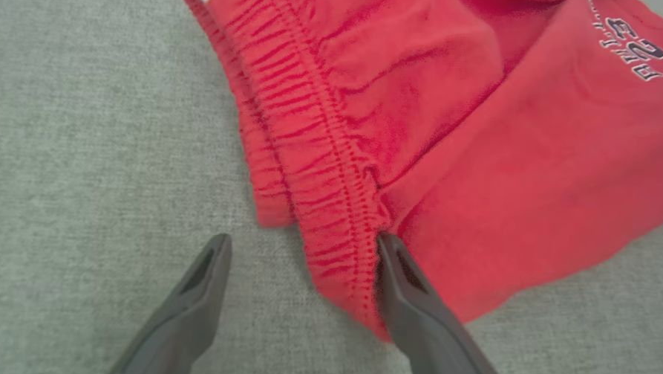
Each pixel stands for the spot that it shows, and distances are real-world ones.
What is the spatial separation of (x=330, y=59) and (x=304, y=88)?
12mm

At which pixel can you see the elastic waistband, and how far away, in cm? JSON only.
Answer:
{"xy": [314, 143], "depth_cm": 9.2}

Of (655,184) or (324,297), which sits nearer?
(324,297)

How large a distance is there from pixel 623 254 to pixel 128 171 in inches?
6.80

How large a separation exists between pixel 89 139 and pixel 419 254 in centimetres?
10.3

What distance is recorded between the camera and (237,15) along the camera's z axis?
91mm

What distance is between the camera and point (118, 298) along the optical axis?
0.281 ft

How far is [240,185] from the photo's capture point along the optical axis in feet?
0.354

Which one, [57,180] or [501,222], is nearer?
[57,180]

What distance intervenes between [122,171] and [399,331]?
8.6cm

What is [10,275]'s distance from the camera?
0.081 m

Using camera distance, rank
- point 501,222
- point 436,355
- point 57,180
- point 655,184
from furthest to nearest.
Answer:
point 655,184 > point 501,222 > point 57,180 > point 436,355

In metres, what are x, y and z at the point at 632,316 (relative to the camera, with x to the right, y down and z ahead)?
(0.103, 0.044, 0.129)

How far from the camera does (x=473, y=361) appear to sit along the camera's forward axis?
6.5 cm

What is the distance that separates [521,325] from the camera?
0.376 feet

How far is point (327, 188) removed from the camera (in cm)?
9.3

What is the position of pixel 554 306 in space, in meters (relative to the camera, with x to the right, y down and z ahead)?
(0.072, 0.039, 0.121)

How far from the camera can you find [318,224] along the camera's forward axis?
94 mm
